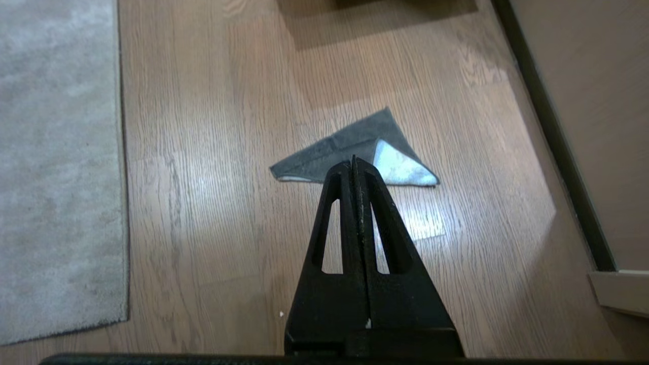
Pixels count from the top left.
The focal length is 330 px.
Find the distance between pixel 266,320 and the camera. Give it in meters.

0.629m.

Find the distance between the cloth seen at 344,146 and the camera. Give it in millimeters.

694mm.

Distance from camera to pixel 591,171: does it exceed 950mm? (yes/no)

No.

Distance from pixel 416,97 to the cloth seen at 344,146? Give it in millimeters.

200mm.

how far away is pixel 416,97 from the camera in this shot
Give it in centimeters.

72.1cm.

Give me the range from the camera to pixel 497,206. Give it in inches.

25.4in.

